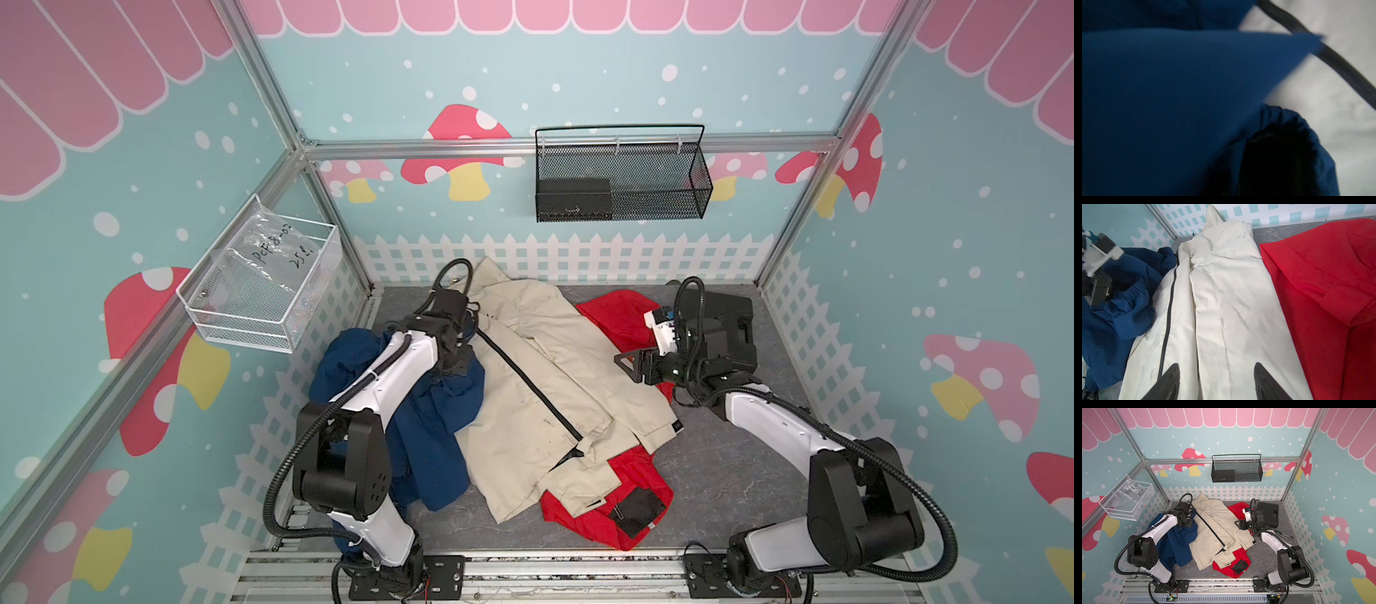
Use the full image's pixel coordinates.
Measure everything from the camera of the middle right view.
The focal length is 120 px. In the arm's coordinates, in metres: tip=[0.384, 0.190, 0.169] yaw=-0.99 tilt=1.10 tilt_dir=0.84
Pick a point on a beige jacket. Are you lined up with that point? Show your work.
Beige jacket: pixel (1233, 294)
Spot straight below the gripper: (1250, 380)
Offset right in the image ≈ -0.010 m
Offset up in the image ≈ 0.140 m
Image right, in the arm's axes = (cos(yaw), sin(yaw)) = (cos(-0.99), sin(-0.99)) = (0.549, -0.836)
Image up, in the arm's axes = (-sin(yaw), cos(yaw)) = (0.836, 0.549)
Move = offset right × image right + offset up × image up = -0.010 × (0.549, -0.836) + 0.140 × (0.836, 0.549) = (0.112, 0.085) m
New position = tip + move = (0.384, 0.190) + (0.112, 0.085) = (0.496, 0.275) m
Distance to move = √(0.112² + 0.085²) = 0.141 m
Lined up (within 0.02 m)? 0.141 ≥ 0.02, so no
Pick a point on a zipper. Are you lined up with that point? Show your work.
Zipper: pixel (1170, 303)
Spot straight below the gripper: (1250, 380)
Offset right in the image ≈ -0.181 m
Offset up in the image ≈ 0.165 m
Image right, in the arm's axes = (cos(yaw), sin(yaw)) = (cos(-0.99), sin(-0.99)) = (0.549, -0.836)
Image up, in the arm's axes = (-sin(yaw), cos(yaw)) = (0.836, 0.549)
Move = offset right × image right + offset up × image up = -0.181 × (0.549, -0.836) + 0.165 × (0.836, 0.549) = (0.039, 0.242) m
New position = tip + move = (0.384, 0.190) + (0.039, 0.242) = (0.423, 0.432) m
Distance to move = √(0.039² + 0.242²) = 0.245 m
Lined up (within 0.02 m)? 0.245 ≥ 0.02, so no
